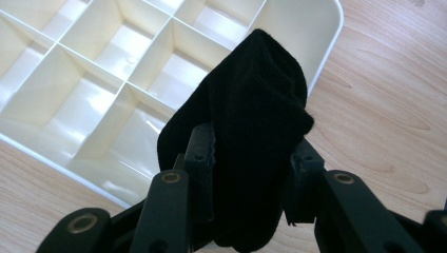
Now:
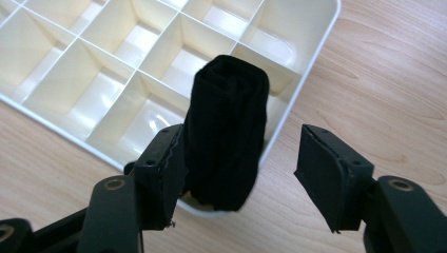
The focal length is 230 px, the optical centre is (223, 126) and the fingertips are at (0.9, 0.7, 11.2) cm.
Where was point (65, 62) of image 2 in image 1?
[43, 70]
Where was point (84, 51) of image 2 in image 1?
[65, 56]
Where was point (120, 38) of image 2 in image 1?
[105, 40]
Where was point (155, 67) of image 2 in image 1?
[146, 75]
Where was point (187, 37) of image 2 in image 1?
[179, 41]
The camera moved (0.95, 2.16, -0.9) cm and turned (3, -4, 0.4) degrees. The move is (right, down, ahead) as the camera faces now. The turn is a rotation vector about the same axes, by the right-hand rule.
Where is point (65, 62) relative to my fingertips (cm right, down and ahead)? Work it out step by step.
Match in image 1: (43, 70)
Lens distortion: small
Without the rotation = (43, 70) rotated by (-3, 4, -0.4) degrees = (69, 86)
Shift in y = 86 − 62 = 24 px
Pixels from centre = 86 − 126 = -40 px
Depth = (focal length × move down − pixels from centre × move ahead) ÷ shift = (230 × 2.16 − (-40) × (-0.9)) ÷ 24 = (496.8 − 36) ÷ 24 = 460.8 ÷ 24 = 19.2 cm
Right of the camera = (x − centre x) × depth ÷ focal length = (65 − 223) × 19.2 ÷ 230 = -13.2 cm
Down from the camera = (y − centre y) × depth ÷ focal length = (62 − 126) × 19.2 ÷ 230 = -5.3 cm
Offset = (right, down, depth) − fingertips = (-13.2, -5.3, 19.2) − (0.9, 0.7, 11.2) = (-14.1, -6.0, 8.0) cm
Between the fingers? no
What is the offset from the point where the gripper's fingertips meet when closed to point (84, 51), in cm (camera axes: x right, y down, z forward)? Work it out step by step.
Match in image 1: (65, 56)
Lens distortion: small
Without the rotation = (65, 56) rotated by (-3, 4, -0.4) degrees = (89, 73)
Shift in y = 73 − 51 = 22 px
Pixels from centre = 73 − 126 = -53 px
Depth = (focal length × move down − pixels from centre × move ahead) ÷ shift = (230 × 2.16 − (-53) × (-0.9)) ÷ 22 = (496.8 − 47.7) ÷ 22 = 449.1 ÷ 22 = 20.4 cm
Right of the camera = (x − centre x) × depth ÷ focal length = (84 − 223) × 20.4 ÷ 230 = -12.3 cm
Down from the camera = (y − centre y) × depth ÷ focal length = (51 − 126) × 20.4 ÷ 230 = -6.7 cm
Offset = (right, down, depth) − fingertips = (-12.3, -6.7, 20.4) − (0.9, 0.7, 11.2) = (-13.2, -7.4, 9.2) cm
Between the fingers? no
